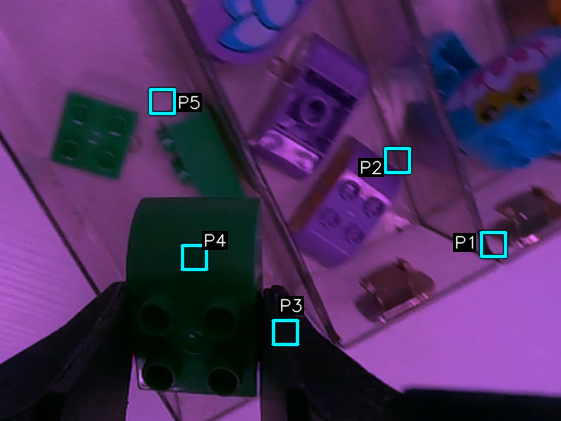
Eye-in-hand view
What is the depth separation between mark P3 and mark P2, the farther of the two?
19.0 centimeters
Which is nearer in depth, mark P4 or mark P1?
Mark P4
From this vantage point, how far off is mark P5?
25.4 centimeters
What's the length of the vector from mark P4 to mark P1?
18.8 centimeters
